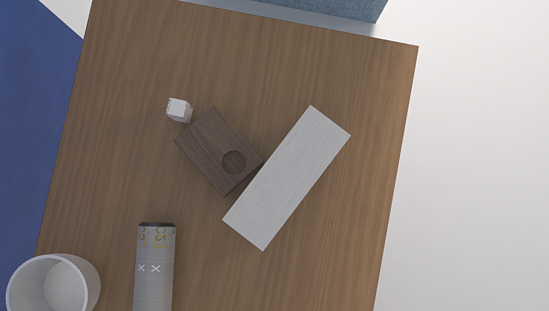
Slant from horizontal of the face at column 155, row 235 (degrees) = 7
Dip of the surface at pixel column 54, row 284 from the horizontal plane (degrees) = 0
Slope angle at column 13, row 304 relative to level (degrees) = 89
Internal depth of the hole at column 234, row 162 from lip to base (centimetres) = 1.2
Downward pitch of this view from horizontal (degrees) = 85
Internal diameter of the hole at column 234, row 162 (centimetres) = 3.4
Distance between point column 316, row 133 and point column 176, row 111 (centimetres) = 20.8
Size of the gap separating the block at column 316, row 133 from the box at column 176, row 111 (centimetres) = 13.4
